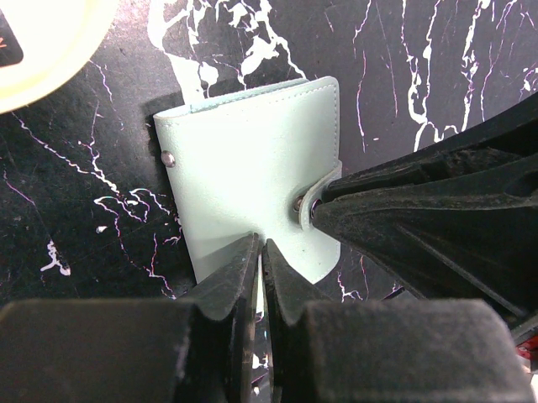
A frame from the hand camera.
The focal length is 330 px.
TCP to the black VIP credit card along tool axis - 13 millimeters
the black VIP credit card lateral offset from jaws - 72 millimeters left
